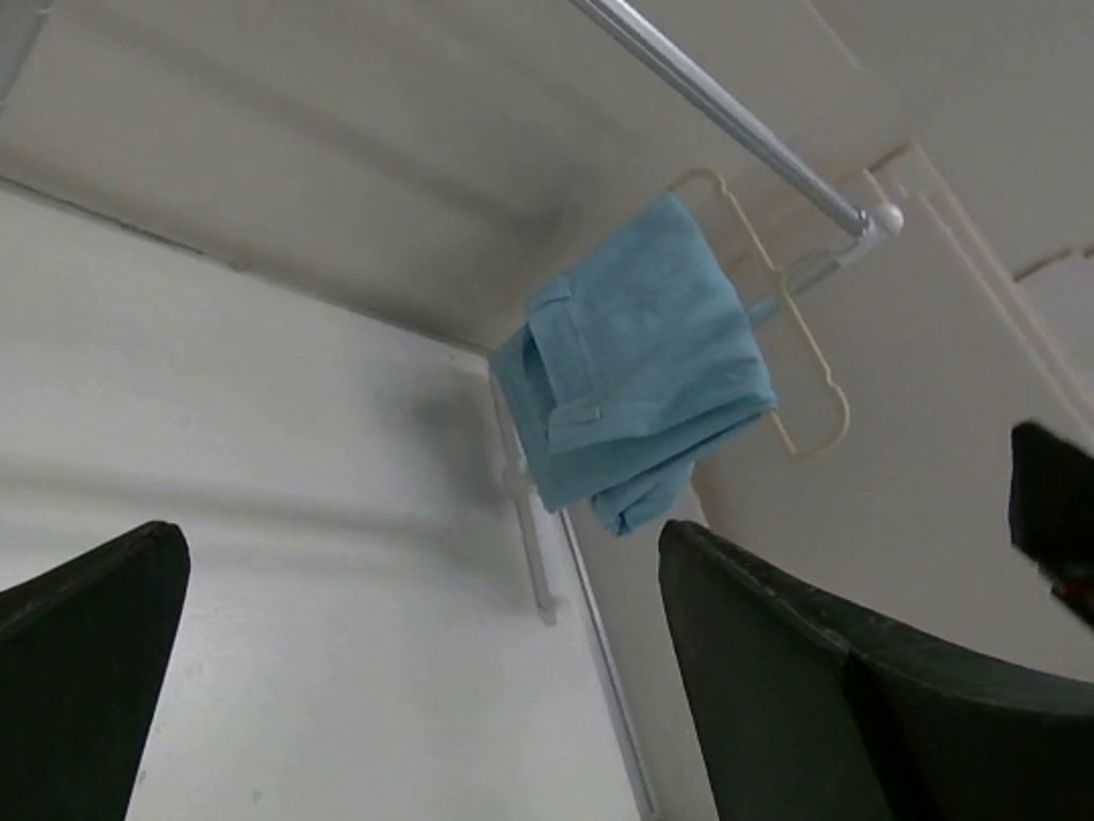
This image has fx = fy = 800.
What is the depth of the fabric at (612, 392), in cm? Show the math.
Actual span ≈ 27.8 cm
Edges: (527, 458), (736, 298)
Span in pixels = √((736 - 527)² + (458 - 298)²) = 263 px
Depth = focal length × actual span / span in pixels = 800 × 27.8 / 263 = 84.6 cm
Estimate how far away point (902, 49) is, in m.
0.89
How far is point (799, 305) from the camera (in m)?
1.02
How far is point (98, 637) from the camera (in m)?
0.11
